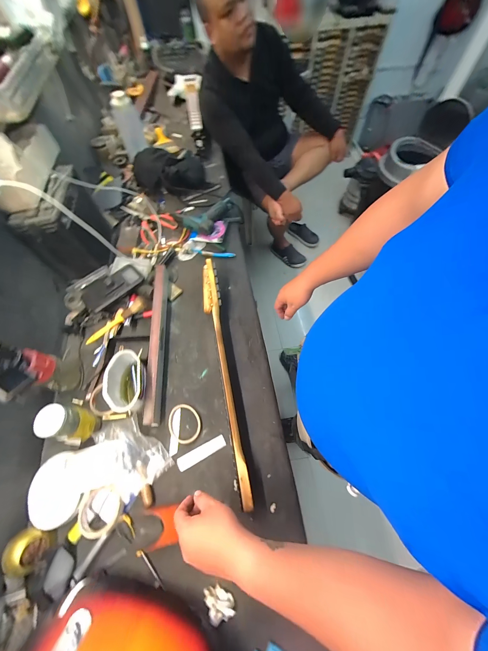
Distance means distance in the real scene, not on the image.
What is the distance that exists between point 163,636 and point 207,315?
25.23 inches

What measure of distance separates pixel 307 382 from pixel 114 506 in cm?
52.1

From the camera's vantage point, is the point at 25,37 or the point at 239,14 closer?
the point at 25,37

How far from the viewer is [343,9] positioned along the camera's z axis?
1.53 meters

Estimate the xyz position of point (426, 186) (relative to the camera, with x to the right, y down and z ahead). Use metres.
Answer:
(0.247, -0.188, 0.321)

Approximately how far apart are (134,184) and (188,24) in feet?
5.81

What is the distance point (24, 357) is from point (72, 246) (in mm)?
365

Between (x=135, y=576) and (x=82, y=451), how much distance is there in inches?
10.89

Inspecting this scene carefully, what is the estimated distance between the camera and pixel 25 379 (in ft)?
0.61

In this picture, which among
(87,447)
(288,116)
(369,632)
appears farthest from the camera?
(288,116)

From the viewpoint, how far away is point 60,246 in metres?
0.69

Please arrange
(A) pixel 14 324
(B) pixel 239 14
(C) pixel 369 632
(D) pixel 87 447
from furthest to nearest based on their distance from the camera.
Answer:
(B) pixel 239 14 > (A) pixel 14 324 > (D) pixel 87 447 > (C) pixel 369 632

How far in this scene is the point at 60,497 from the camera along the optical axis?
0.52 m

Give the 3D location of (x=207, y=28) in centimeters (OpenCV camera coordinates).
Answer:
(-13.9, -113.3, 90.7)

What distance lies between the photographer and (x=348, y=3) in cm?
151.9

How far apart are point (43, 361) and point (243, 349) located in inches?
19.10

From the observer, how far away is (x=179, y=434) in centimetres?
59.1

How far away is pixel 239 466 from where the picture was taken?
1.699ft

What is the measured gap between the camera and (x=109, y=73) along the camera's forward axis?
52.50 inches

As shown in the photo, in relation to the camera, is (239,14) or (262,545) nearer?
(262,545)

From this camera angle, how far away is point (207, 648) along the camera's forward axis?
1.281 ft

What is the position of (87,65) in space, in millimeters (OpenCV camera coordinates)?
(-682, -1134, 1039)

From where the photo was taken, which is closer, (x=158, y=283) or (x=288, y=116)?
(x=158, y=283)
